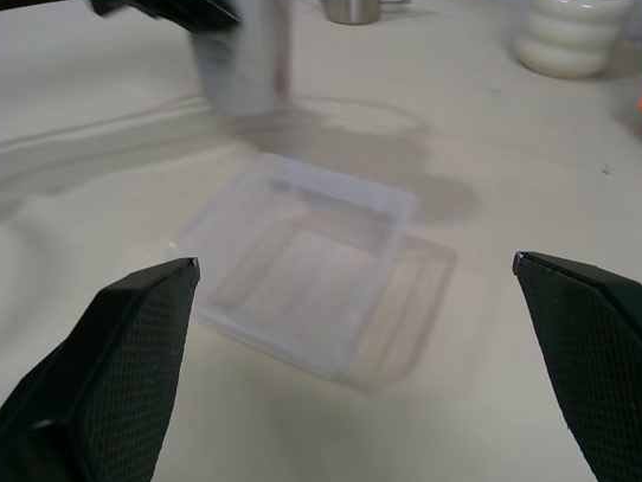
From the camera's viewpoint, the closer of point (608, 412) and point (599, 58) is point (608, 412).
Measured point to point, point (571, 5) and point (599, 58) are 6.6cm apart.
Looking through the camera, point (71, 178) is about 34.3cm away.
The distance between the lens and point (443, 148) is 38.2cm.
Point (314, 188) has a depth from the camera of 31.8cm.
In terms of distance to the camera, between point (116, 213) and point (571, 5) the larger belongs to point (571, 5).
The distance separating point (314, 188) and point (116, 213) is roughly 13.5cm.
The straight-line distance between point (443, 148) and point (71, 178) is 29.1cm.
